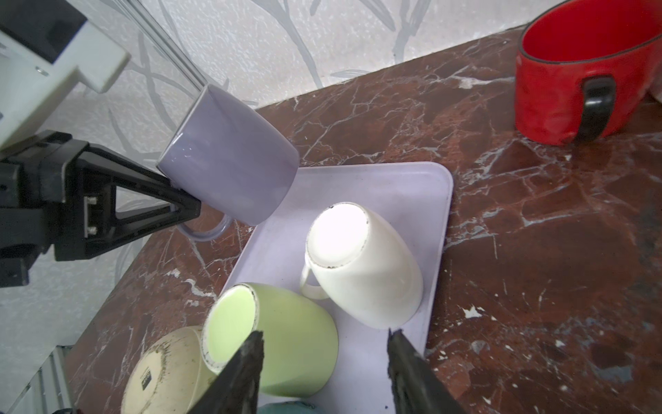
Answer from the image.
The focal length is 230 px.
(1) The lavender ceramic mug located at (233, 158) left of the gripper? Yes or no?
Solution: yes
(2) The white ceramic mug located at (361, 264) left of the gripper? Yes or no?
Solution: no
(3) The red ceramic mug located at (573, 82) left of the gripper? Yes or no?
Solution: no
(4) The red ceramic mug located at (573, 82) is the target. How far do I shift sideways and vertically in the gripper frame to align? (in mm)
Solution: right 193 mm; up 88 mm
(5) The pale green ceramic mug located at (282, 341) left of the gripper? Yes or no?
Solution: yes
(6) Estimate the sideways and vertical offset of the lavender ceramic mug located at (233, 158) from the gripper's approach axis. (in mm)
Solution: left 64 mm; up 40 mm
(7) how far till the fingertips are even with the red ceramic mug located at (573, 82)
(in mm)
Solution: ~135 mm
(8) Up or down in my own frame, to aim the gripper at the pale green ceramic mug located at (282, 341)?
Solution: down
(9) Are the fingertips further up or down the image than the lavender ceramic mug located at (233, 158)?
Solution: down
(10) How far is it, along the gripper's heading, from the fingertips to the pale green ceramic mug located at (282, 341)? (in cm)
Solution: ~5.4 cm
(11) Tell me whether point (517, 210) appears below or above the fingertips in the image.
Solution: above
